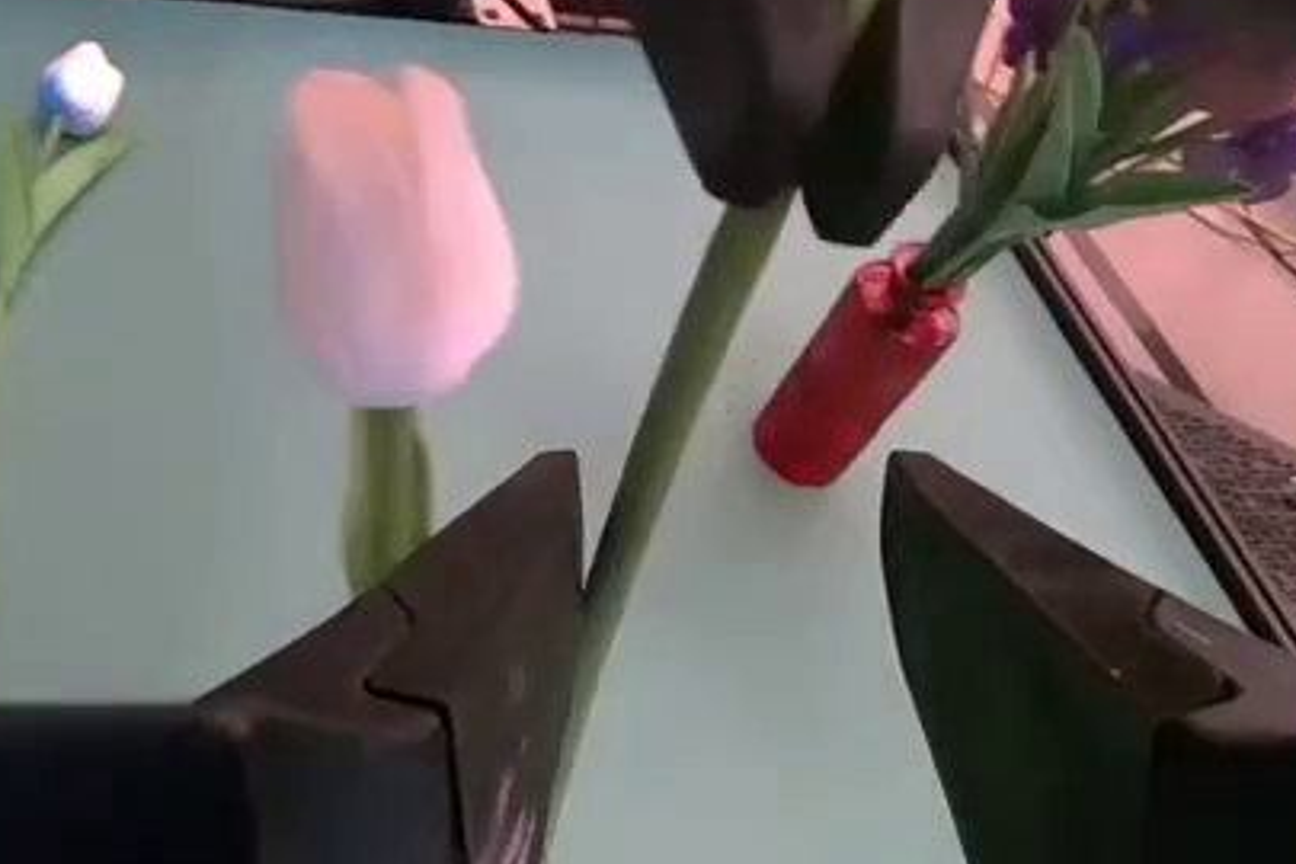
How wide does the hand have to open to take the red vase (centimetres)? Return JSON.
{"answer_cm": 5.2}
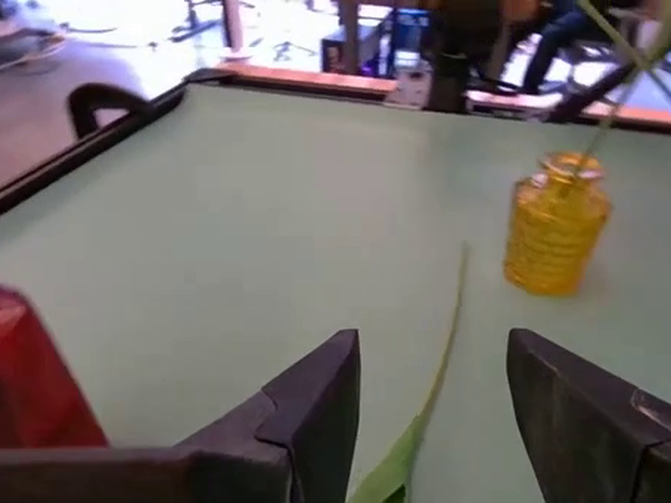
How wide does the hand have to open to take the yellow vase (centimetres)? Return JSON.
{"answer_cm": 6.4}
